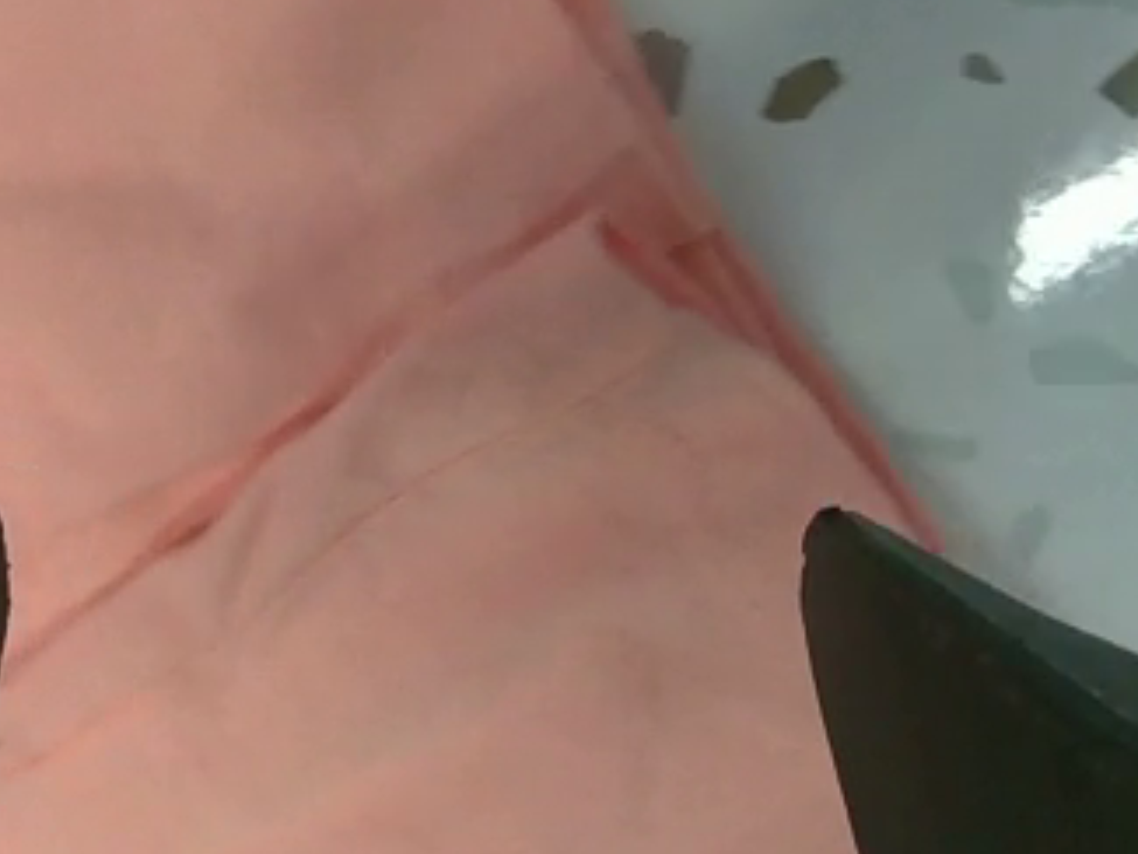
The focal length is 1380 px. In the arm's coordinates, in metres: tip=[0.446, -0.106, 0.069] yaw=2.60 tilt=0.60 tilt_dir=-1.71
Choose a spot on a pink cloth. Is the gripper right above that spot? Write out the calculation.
Pink cloth: at (117, 131)
Where the gripper would land: (496, 391)
Error right in the picture ≈ -0.055 m
Error up in the picture ≈ 0.036 m
Picture right, in the arm's axes = (cos(yaw), sin(yaw)) = (cos(2.60), sin(2.60)) = (-0.857, 0.516)
Picture up, in the arm's axes = (-sin(yaw), cos(yaw)) = (-0.516, -0.857)
Move = error right × picture right + error up × picture up = -0.055 × (-0.857, 0.516) + 0.036 × (-0.516, -0.857) = (0.029, -0.059) m
Target = tip + move = (0.446, -0.106) + (0.029, -0.059) = (0.475, -0.165) m
Distance to move = √(0.029² + (-0.059)²) = 0.066 m
Lined up (within 0.02 m)? 0.066 ≥ 0.02, so no
